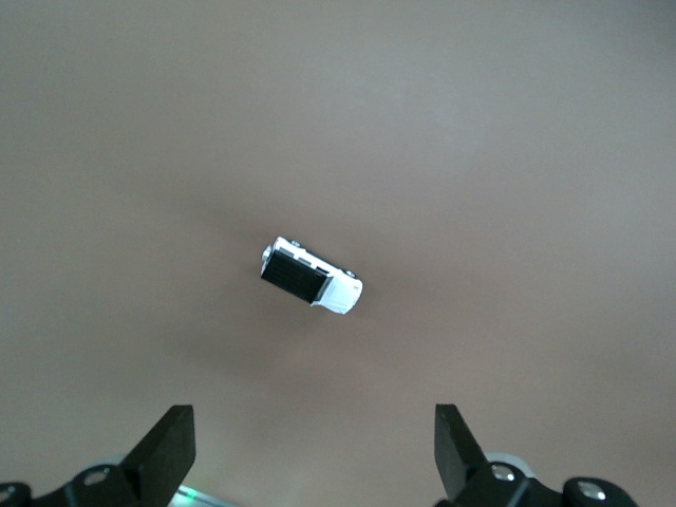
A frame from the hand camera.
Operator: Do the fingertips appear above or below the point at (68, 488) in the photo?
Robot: above
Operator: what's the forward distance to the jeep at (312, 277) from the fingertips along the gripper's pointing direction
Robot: 32.7 centimetres
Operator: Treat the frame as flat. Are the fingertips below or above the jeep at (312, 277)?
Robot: below
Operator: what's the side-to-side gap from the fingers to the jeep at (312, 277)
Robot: left by 2.5 centimetres
